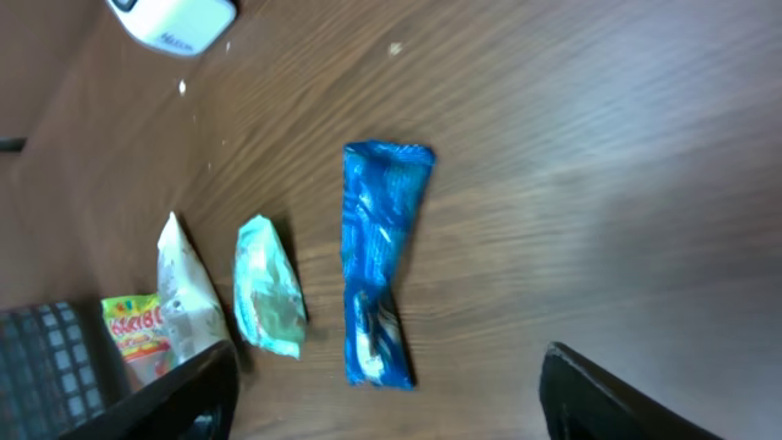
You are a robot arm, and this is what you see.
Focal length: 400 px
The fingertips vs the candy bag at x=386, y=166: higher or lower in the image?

Lower

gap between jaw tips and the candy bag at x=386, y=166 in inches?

Approximately 7.2 in

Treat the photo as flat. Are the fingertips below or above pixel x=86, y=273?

Below

